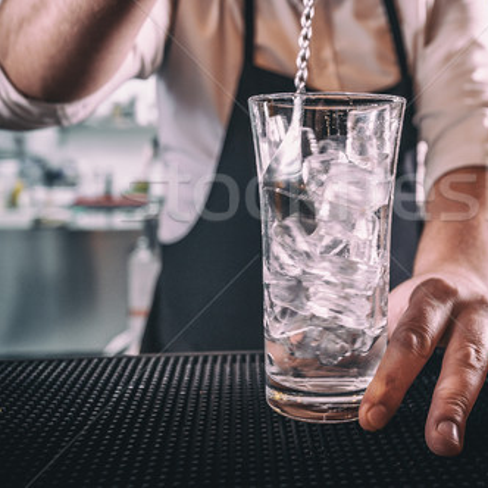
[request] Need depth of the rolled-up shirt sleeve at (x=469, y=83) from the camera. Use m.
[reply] 0.683 meters
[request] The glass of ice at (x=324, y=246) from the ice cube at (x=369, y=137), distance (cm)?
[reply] 6.1 centimeters
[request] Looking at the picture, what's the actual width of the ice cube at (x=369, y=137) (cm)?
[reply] 3.1 centimeters
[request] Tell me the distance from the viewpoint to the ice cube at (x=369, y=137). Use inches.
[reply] 16.2 inches
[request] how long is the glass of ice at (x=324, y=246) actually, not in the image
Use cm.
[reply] 16.7 centimeters
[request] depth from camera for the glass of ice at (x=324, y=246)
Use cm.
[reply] 40.7 centimeters
